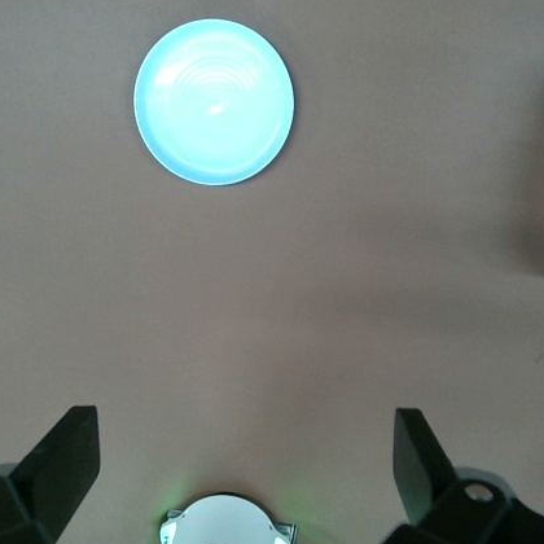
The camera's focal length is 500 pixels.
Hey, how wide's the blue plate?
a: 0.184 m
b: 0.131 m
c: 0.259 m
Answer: a
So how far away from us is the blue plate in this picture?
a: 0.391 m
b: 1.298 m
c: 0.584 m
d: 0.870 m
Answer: c
